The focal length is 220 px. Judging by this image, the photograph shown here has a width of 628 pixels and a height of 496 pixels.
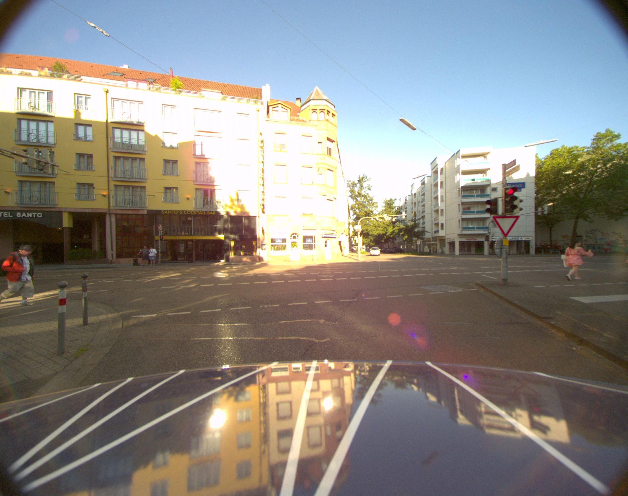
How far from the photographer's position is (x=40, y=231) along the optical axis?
24.2 m

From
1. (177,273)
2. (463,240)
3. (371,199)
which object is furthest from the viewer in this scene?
(371,199)

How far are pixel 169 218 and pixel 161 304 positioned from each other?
1946 cm

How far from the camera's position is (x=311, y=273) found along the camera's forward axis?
13318 millimetres

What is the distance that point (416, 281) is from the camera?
31.6ft

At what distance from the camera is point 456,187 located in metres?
39.2

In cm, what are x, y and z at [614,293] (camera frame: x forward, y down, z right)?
(717, 140, 973)

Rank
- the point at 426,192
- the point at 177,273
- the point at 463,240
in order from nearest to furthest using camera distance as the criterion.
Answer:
the point at 177,273, the point at 463,240, the point at 426,192

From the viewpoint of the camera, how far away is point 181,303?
658 cm

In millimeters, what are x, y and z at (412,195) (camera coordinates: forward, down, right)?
(65909, -16424, 29184)

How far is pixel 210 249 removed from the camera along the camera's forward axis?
29.5 metres

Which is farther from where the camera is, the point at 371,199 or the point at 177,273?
the point at 371,199

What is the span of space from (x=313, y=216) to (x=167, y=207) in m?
14.8

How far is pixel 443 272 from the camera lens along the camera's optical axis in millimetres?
12671

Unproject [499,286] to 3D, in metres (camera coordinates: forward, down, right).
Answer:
(7.67, 1.26, 6.43)

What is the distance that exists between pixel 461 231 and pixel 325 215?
2707 centimetres

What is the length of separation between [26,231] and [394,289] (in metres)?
35.9

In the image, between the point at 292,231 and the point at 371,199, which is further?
the point at 371,199

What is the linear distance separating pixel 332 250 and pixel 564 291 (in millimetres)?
20649

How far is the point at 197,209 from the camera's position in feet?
73.4

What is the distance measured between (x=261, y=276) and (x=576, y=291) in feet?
40.8

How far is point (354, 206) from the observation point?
2127 inches

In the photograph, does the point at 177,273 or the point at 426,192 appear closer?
the point at 177,273
